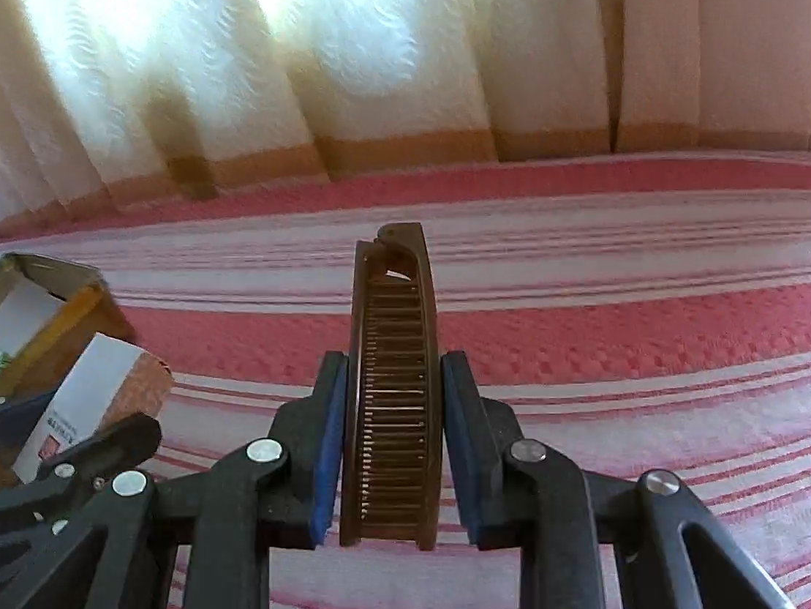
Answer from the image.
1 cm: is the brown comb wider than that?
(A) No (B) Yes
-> B
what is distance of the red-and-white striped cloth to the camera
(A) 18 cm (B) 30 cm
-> A
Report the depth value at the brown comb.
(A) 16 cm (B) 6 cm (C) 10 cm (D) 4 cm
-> C
